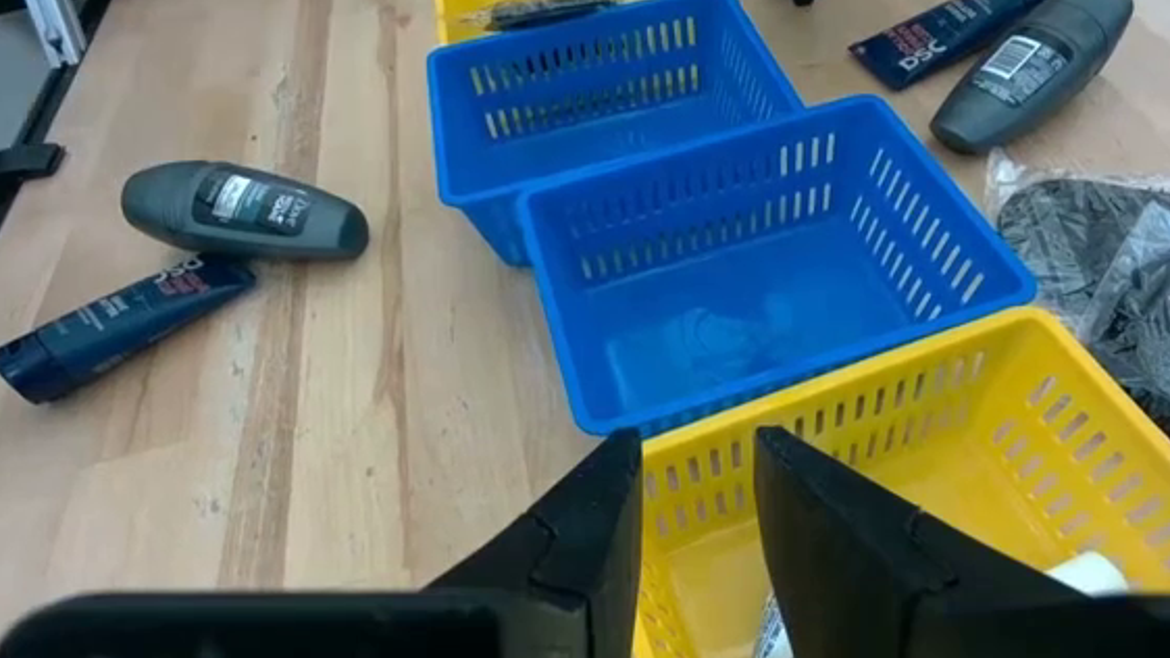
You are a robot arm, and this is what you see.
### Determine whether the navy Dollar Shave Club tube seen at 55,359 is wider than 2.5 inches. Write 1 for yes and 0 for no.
0

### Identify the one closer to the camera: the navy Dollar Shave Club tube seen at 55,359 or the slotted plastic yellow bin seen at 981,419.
The slotted plastic yellow bin is nearer.

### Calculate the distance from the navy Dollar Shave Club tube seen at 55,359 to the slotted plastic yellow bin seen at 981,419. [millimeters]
Around 374 millimeters.

